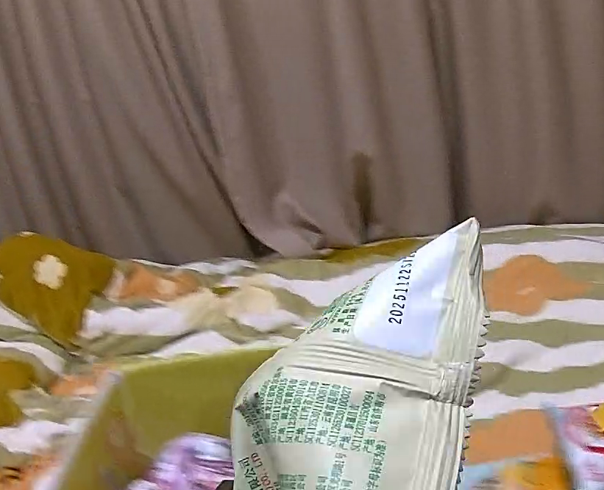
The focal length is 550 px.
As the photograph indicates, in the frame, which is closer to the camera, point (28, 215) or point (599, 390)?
point (599, 390)

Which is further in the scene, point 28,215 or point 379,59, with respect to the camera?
point 28,215

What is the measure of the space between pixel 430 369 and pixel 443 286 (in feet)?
0.071

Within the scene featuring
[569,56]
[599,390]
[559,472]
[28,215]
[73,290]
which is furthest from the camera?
[28,215]

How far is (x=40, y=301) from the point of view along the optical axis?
44.66 inches

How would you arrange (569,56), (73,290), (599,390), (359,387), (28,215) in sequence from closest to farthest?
(359,387), (599,390), (73,290), (569,56), (28,215)

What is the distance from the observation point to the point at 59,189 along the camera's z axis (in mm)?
1505

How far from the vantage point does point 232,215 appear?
151.1 cm

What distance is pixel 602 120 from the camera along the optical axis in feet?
4.408

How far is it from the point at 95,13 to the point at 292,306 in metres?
0.949

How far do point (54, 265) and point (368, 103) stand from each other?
0.832 m

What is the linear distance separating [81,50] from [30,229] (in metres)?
0.557

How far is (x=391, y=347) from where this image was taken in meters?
0.115

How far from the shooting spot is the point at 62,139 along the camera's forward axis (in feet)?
4.710

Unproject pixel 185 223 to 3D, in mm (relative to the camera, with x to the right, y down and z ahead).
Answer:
(-329, -67, 1548)

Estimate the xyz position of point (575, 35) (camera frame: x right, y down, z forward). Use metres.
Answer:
(0.709, -0.601, 1.270)

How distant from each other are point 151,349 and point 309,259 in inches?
16.99

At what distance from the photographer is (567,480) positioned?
314 millimetres

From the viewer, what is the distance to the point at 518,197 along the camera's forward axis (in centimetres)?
145.4

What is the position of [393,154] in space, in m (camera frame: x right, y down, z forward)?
(0.231, -0.239, 1.399)

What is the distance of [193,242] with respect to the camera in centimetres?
156.7

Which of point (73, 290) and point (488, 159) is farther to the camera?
point (488, 159)

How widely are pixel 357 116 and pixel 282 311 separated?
0.532m
